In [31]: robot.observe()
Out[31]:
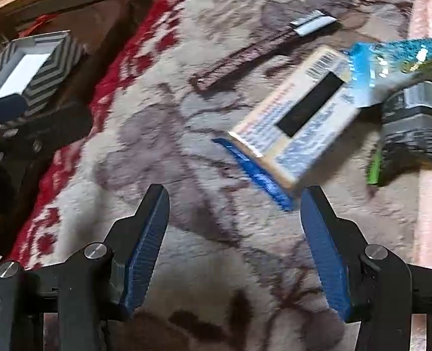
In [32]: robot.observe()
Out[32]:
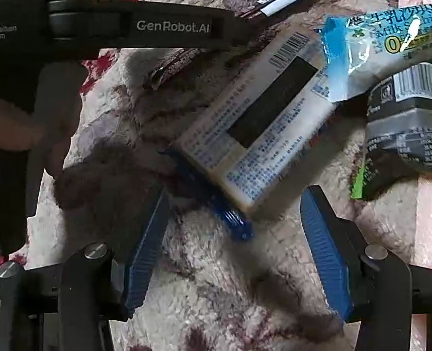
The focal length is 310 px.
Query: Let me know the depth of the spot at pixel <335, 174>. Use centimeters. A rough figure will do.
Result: The spot at pixel <335, 174> has a depth from the camera of 15 centimeters.
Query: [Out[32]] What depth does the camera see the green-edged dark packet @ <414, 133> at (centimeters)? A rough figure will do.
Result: The picture puts the green-edged dark packet @ <414, 133> at a depth of 11 centimeters.
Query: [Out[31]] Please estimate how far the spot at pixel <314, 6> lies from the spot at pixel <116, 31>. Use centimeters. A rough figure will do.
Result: From the spot at pixel <314, 6> to the spot at pixel <116, 31> it is 25 centimeters.
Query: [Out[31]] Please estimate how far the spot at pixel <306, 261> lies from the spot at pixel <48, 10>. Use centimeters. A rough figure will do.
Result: In the real scene, the spot at pixel <306, 261> and the spot at pixel <48, 10> are separated by 98 centimeters, point to point.
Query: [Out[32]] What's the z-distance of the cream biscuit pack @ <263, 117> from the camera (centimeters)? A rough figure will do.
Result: The depth at the cream biscuit pack @ <263, 117> is 15 centimeters.
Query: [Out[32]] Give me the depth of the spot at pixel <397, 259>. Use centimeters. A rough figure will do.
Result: The distance between the lens and the spot at pixel <397, 259> is 7 centimeters.
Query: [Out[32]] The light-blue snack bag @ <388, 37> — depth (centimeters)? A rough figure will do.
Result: The range from the camera to the light-blue snack bag @ <388, 37> is 12 centimeters.
